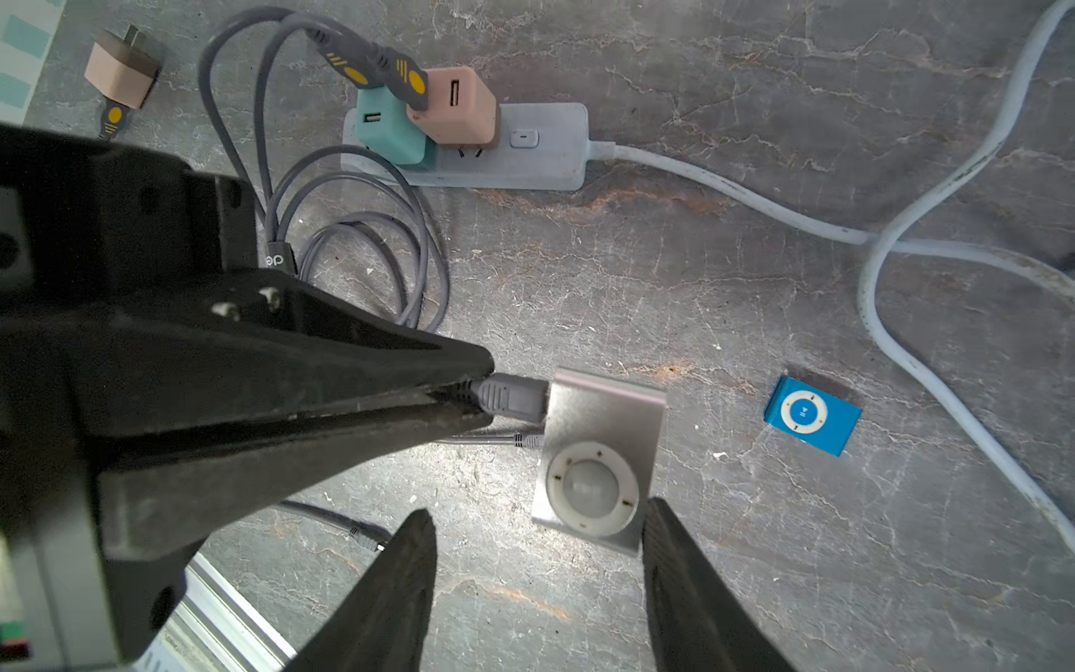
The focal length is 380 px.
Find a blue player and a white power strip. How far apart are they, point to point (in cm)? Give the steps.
Blue player: pixel (812, 415), depth ≈ 21.0 cm
White power strip: pixel (541, 146), depth ≈ 23.4 cm
Offset across the image ≈ 21.3 cm
Depth offset = 23.4 − 21.0 = 2.4 cm
Distance = √(offset across the image² + depth offset²) = √(21.3² + 2.4²) = 21.4 cm
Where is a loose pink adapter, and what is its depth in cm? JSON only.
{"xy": [122, 70], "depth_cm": 33.2}
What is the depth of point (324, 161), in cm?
30.5
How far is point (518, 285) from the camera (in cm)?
26.4
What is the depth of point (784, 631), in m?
0.222
